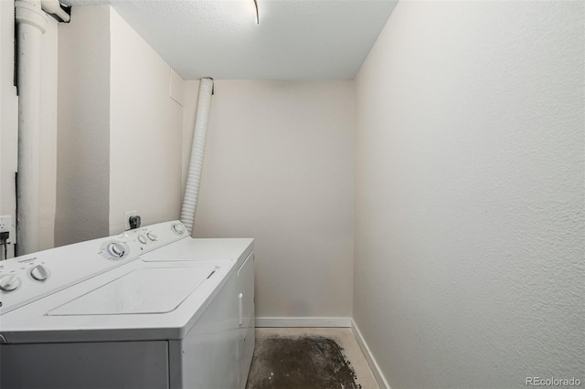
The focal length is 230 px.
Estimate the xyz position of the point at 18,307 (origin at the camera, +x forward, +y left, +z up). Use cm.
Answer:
(71, 86, -36)

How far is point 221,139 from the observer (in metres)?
2.22

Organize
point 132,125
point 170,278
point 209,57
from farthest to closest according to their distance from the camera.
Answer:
point 209,57 > point 132,125 > point 170,278

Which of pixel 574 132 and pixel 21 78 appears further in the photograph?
pixel 21 78

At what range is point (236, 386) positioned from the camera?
117 cm

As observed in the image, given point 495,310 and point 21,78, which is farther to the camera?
point 21,78

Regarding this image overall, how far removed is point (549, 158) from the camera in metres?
0.54

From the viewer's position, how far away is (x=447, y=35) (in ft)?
2.96

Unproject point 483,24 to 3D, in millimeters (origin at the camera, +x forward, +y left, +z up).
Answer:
(731, -617, 552)

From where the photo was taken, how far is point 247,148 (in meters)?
2.23

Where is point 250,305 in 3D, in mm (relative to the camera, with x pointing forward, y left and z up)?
(1634, 301, -803)

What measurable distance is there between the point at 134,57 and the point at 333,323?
274 cm

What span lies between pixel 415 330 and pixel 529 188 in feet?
2.88

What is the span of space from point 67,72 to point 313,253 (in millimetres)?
2216

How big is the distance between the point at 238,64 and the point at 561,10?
6.32 feet

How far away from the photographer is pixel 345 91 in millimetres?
2234

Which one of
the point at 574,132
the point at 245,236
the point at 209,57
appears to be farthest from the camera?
the point at 245,236

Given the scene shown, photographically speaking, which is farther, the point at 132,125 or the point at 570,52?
the point at 132,125

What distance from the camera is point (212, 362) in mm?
822

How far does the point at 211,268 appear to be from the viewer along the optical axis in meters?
1.07

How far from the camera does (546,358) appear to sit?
554 mm

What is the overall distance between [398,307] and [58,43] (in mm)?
2541

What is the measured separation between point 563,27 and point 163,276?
4.84ft
